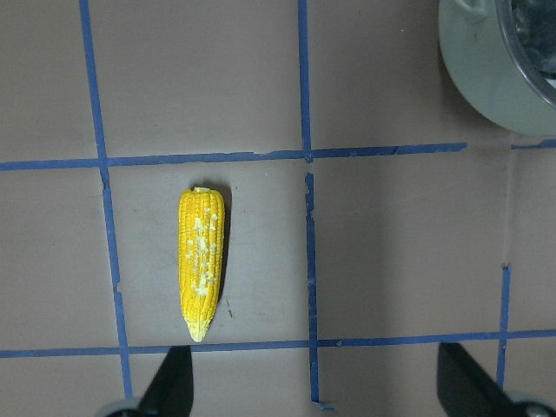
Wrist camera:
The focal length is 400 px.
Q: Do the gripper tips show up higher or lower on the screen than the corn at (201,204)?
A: lower
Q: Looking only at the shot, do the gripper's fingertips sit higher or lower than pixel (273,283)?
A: lower
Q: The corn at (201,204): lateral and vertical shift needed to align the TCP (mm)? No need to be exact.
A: 100 mm to the left / 32 mm up
